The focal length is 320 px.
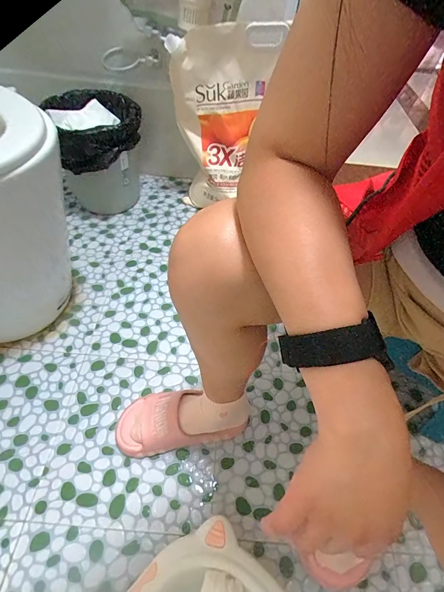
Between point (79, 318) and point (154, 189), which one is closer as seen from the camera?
point (79, 318)

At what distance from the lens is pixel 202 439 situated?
58.0 centimetres

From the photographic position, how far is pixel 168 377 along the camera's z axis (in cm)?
67.4

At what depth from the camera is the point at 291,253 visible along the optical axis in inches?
8.40

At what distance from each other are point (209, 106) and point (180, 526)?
0.918 metres

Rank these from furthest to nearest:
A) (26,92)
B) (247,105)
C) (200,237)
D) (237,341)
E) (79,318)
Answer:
(26,92) > (247,105) > (79,318) > (237,341) > (200,237)

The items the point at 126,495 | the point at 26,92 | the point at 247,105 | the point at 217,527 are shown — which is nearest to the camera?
the point at 217,527

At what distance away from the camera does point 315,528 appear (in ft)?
0.725

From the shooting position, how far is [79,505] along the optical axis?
0.527 metres

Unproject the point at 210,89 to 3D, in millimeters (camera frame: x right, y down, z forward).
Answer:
(-28, -511, 783)

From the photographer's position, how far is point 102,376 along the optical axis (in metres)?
0.667

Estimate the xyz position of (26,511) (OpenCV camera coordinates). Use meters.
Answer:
(-0.319, 0.353, 0.518)

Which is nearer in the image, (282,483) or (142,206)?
(282,483)

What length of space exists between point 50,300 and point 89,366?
0.653 ft

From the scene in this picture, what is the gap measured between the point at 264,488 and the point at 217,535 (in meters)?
0.137

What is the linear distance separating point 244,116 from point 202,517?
91.8 cm

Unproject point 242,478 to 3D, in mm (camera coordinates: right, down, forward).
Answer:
(37, 325, 562)

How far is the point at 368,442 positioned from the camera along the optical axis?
0.190 meters

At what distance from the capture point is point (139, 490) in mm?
545

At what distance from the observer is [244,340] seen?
13.54 inches

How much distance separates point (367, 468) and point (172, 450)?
466mm

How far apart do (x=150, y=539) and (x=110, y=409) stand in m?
0.231
